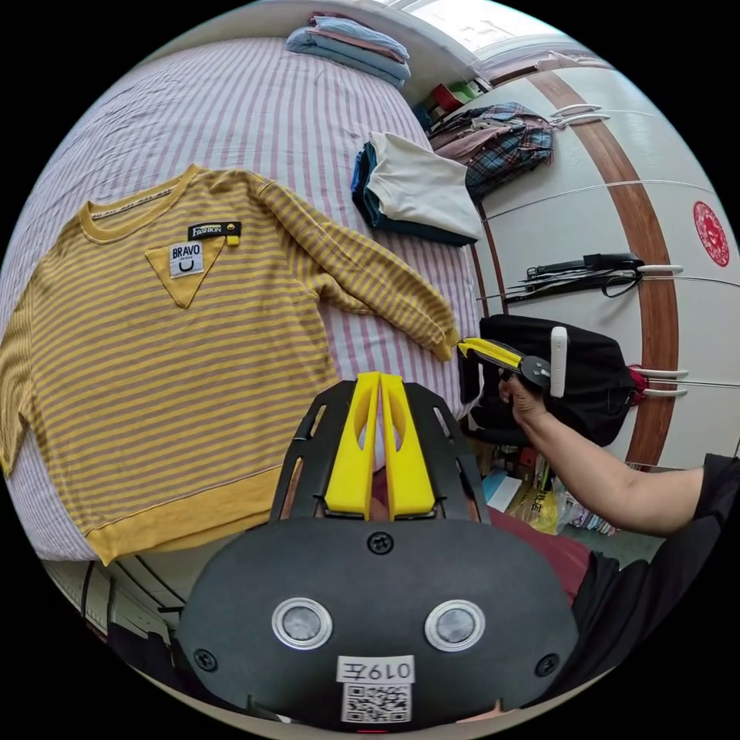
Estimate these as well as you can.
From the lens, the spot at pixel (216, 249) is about 20.1 cm away.
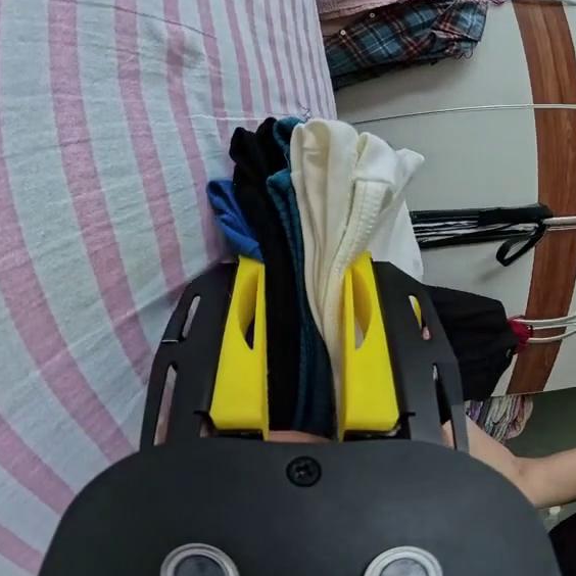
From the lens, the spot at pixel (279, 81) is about 20.4 cm away.
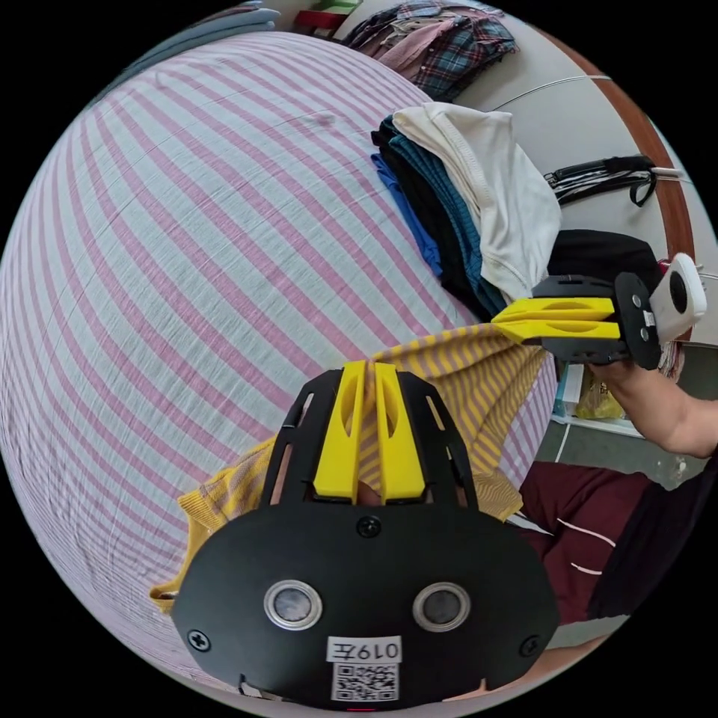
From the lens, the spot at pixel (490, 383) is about 20.2 cm away.
